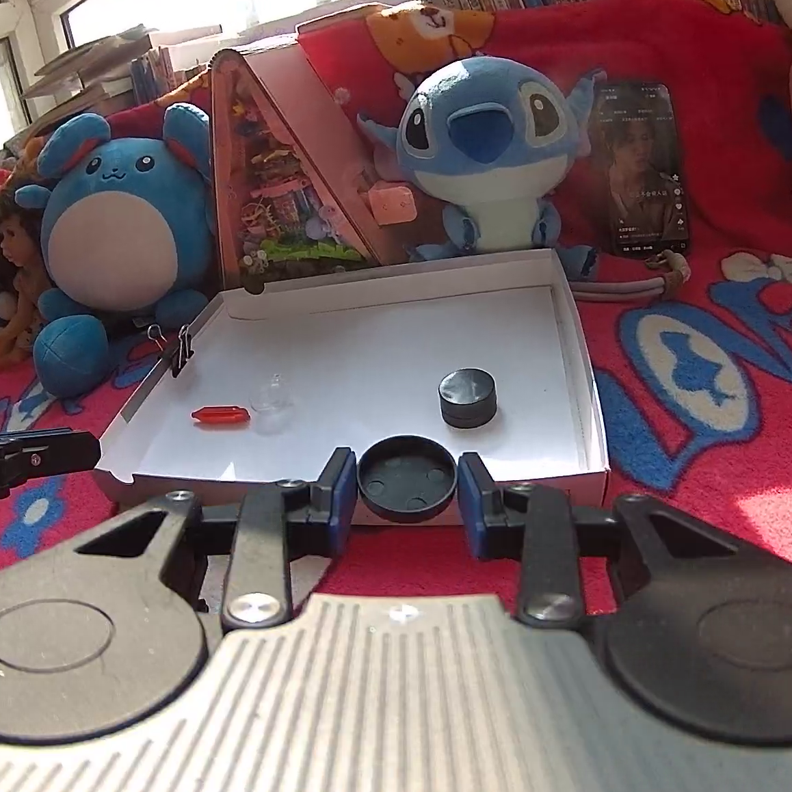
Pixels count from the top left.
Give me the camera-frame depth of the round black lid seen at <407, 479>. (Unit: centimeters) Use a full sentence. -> The camera sees the round black lid seen at <407, 479> at a depth of 14.6cm.
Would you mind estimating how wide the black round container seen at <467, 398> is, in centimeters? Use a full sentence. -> From the image, the width of the black round container seen at <467, 398> is estimated at 3.3cm.
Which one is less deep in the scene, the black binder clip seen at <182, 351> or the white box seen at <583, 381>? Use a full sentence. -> Checking the black binder clip seen at <182, 351> against the white box seen at <583, 381>, the one with less depth is the white box.
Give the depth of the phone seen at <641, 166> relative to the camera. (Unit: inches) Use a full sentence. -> The camera sees the phone seen at <641, 166> at a depth of 16.1in.
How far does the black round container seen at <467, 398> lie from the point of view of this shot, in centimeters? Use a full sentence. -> The black round container seen at <467, 398> is at a depth of 28.7cm.
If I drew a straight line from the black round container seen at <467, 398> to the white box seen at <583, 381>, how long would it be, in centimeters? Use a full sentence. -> Measured in 3D, the distance from the black round container seen at <467, 398> to the white box seen at <583, 381> is 6.7cm.
